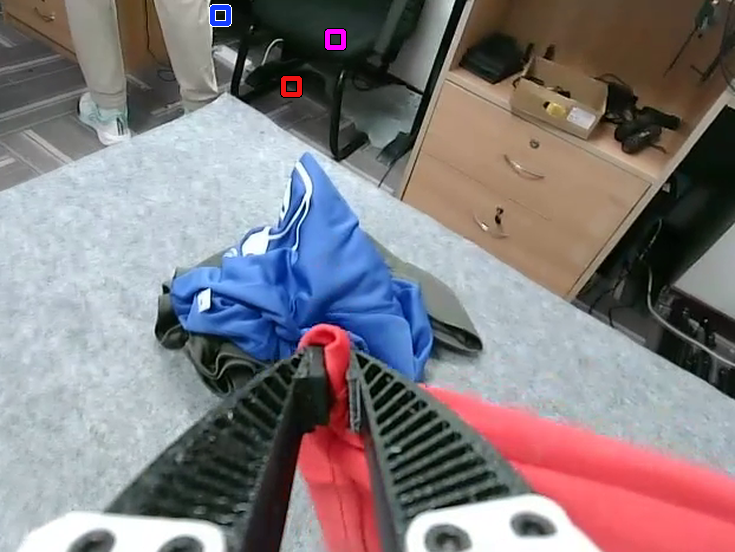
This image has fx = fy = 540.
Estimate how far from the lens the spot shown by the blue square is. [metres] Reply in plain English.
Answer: Roughly 2.04 m.
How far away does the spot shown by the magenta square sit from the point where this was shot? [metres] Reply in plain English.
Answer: About 1.44 m from the camera.
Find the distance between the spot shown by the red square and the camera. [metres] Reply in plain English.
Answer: It's 1.93 m away.
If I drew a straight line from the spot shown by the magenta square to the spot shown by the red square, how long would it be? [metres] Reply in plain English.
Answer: approx 0.52 m
